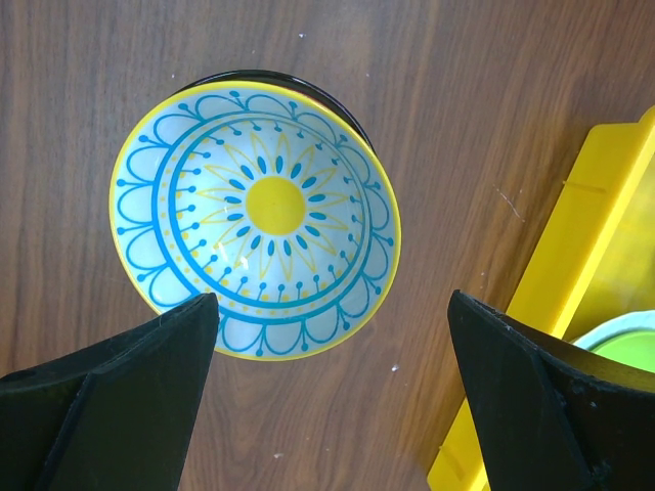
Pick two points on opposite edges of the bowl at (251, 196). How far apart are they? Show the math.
Actual size ≈ 12.0 cm
Edges: (129, 135), (383, 298)
Size in the image = √((383 − 129)² + (298 − 135)²) = 302 px
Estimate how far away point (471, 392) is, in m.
0.12
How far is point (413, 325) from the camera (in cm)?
32.4
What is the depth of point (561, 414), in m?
0.07
